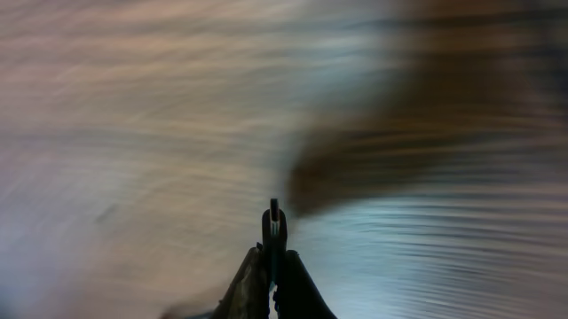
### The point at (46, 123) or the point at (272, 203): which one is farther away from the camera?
The point at (46, 123)

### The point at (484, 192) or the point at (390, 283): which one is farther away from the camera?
The point at (390, 283)

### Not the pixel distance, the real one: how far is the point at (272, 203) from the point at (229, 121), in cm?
3.4 cm

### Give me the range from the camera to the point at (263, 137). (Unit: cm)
9.8 cm

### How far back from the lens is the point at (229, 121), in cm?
10.0 cm

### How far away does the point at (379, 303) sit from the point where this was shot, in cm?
11.7 cm

